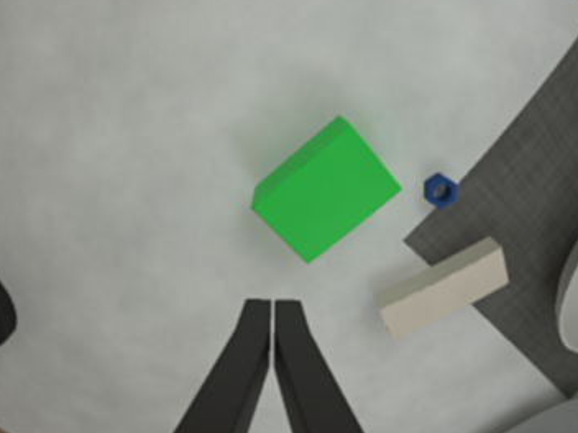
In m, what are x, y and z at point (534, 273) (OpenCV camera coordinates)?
(0.203, 0.050, 0.263)

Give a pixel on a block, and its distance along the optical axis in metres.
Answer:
[324, 191], 0.192 metres

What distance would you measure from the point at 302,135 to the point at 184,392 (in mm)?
244

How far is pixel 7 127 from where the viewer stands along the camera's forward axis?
0.689ft

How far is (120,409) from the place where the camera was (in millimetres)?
315

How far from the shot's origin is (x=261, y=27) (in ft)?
0.638

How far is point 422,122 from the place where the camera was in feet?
0.712

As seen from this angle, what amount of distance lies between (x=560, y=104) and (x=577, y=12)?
0.072m

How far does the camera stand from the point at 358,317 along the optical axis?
0.270 m

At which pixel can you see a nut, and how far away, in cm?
[444, 195], 23.1 cm

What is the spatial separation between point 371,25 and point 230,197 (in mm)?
136

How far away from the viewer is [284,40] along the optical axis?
19.8 centimetres

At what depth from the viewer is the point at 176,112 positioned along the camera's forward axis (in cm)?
21.2

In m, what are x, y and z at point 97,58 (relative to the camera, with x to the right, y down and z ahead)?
(-0.119, -0.097, 0.197)

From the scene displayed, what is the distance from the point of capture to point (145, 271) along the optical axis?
0.253 meters
